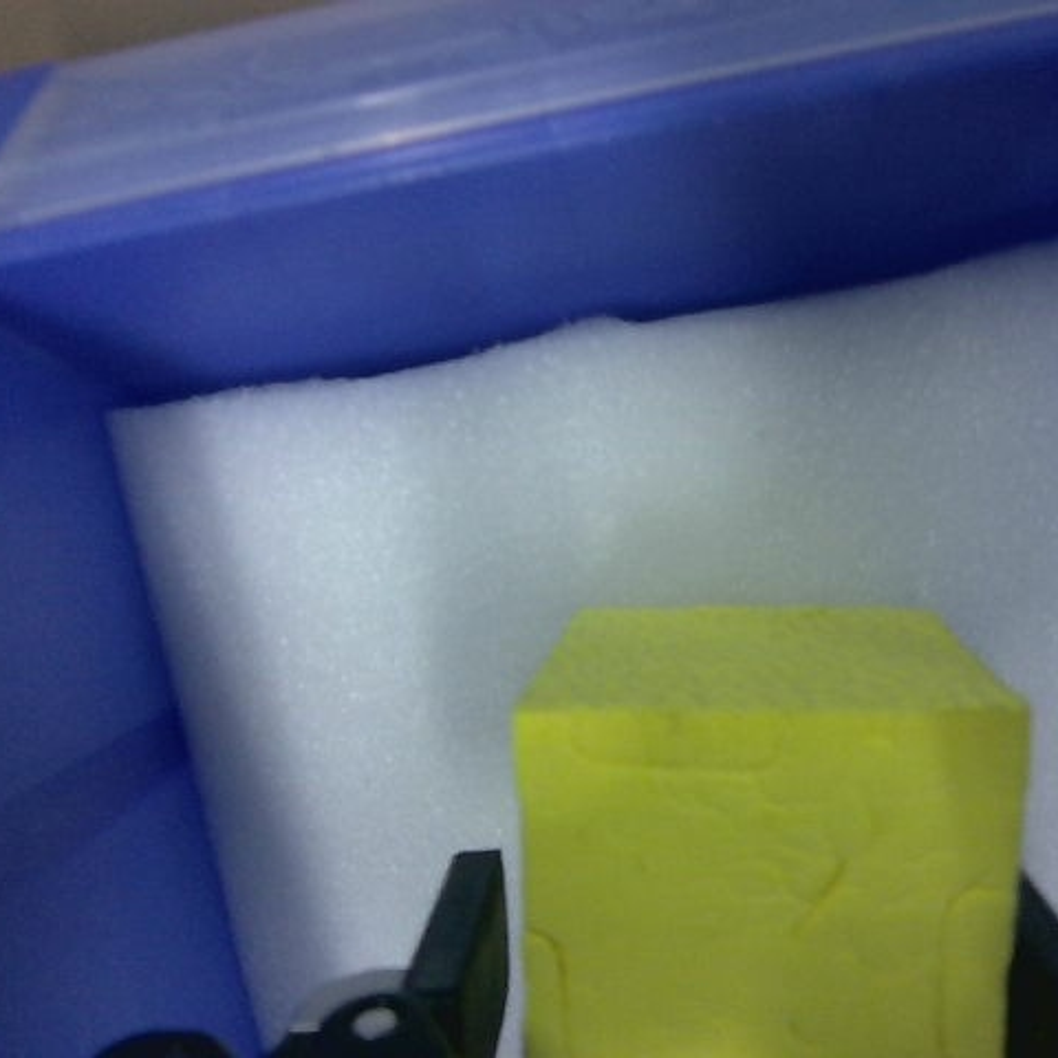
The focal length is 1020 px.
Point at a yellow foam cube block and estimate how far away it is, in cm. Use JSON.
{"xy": [770, 794], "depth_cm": 12.4}
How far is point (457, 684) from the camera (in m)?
0.203
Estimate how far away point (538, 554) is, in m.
0.200
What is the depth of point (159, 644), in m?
0.203
